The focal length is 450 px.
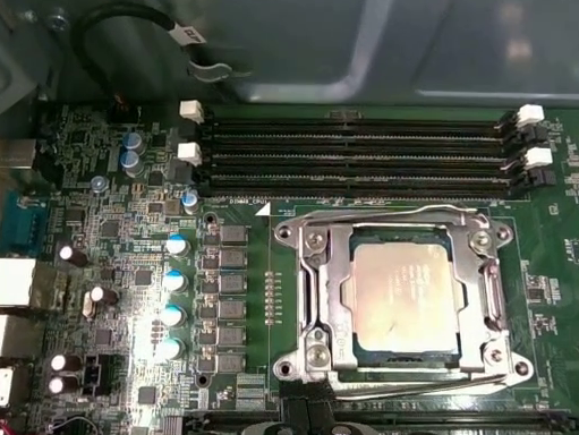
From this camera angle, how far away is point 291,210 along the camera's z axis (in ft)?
0.642

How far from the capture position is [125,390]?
0.171m

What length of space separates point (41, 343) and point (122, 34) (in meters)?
0.124

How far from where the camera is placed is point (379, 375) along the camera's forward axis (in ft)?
0.570

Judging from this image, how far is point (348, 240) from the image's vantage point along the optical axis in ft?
0.610

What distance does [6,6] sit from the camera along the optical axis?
13.4cm

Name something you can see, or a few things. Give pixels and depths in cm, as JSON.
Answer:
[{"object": "cpu cover", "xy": [398, 227], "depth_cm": 19.1}]

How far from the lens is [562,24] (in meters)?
0.167

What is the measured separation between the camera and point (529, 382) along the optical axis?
0.177 meters

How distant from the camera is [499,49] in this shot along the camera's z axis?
0.180m

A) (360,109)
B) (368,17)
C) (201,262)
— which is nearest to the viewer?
(368,17)

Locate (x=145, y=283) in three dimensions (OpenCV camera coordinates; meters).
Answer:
(-0.059, 0.027, 0.183)

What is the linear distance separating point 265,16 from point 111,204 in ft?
0.331

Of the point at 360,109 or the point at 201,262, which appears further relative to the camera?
the point at 360,109

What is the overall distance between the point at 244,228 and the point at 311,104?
0.232 ft

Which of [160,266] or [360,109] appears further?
[360,109]

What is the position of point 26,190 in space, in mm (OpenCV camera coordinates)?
(-114, -11, 190)

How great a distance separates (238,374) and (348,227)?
7.4 cm
